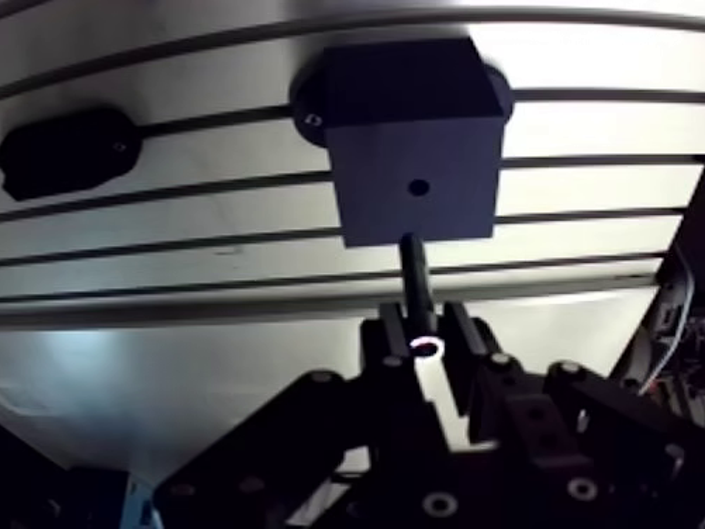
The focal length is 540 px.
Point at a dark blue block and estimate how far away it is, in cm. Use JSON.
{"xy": [415, 139], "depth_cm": 21.5}
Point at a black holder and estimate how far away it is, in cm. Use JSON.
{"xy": [65, 152], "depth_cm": 28.6}
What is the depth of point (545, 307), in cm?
40.8
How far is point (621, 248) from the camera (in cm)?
36.6
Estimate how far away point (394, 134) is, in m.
0.214
